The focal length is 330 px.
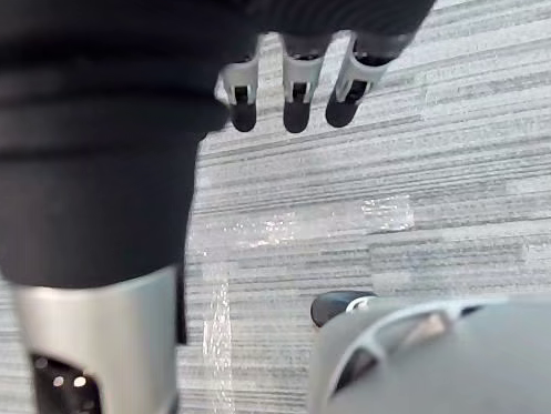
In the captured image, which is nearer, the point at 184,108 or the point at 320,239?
the point at 184,108

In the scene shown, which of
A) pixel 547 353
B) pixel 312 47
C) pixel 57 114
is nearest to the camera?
pixel 57 114

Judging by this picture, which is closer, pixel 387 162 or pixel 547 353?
pixel 547 353

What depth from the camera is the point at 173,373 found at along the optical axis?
0.062 metres

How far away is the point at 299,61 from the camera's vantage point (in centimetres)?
13.5

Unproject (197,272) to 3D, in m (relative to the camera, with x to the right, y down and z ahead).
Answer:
(-0.143, 0.120, 0.606)

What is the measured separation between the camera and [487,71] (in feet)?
1.824

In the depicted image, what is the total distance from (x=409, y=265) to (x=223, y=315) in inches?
12.48

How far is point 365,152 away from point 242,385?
0.440m

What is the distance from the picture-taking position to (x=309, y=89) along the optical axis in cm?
18.7

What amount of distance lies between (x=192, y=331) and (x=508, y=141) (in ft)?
1.971

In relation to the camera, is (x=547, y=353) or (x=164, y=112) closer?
(x=164, y=112)

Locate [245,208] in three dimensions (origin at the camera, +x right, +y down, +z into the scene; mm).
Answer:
(-55, 2, 602)

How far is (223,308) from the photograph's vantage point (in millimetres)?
585

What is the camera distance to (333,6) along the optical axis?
0.068 m

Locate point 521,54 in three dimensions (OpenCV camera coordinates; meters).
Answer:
(0.386, -0.240, 0.549)

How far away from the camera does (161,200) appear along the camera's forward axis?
5.3 cm

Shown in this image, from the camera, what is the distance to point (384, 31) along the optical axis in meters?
0.077

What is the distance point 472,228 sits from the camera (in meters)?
0.528

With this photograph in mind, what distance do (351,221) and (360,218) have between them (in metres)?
0.015

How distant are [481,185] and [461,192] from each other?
0.029 metres

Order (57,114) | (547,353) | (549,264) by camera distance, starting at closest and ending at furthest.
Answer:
1. (57,114)
2. (547,353)
3. (549,264)

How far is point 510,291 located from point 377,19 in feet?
1.808
